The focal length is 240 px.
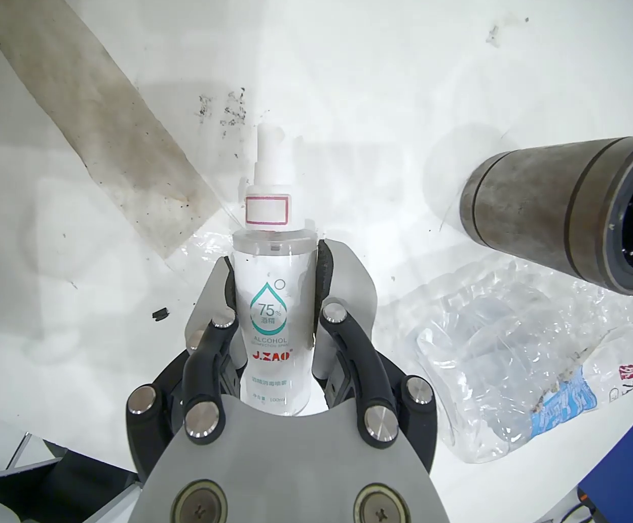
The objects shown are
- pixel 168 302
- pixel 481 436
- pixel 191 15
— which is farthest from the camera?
pixel 481 436

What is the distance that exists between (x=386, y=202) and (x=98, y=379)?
214 mm

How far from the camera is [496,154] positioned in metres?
0.130

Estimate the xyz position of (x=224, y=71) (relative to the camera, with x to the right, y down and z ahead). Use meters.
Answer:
(-0.045, -0.091, 0.109)

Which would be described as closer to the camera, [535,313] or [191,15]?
[191,15]

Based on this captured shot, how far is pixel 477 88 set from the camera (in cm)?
12.2

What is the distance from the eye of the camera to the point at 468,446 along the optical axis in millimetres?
189

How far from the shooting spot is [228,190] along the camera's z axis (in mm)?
125

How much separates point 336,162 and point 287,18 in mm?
70

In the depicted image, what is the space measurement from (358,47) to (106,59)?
12.3 cm

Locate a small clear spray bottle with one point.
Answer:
(270, 325)

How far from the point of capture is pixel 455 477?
0.674 ft

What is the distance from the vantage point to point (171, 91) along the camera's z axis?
109 millimetres

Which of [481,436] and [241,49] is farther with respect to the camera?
[481,436]

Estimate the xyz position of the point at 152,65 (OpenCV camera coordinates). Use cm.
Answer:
(-7.9, -9.4, 10.5)

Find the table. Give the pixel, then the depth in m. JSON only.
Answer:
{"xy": [370, 70], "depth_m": 0.115}

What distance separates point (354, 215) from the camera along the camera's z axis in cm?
13.4

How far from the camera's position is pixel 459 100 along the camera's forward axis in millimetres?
123

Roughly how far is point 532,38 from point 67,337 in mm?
323
